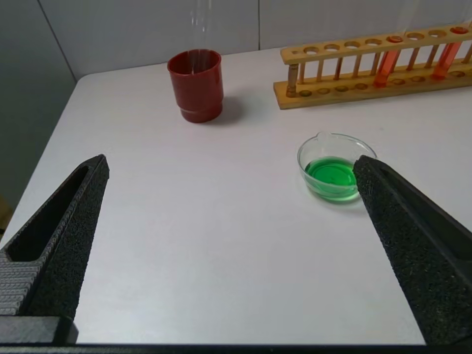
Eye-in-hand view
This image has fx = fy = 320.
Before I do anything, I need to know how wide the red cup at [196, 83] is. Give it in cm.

roughly 7.5 cm

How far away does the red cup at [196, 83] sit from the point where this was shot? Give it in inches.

It's 18.1 in away.

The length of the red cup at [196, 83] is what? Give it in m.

It's about 0.117 m long.

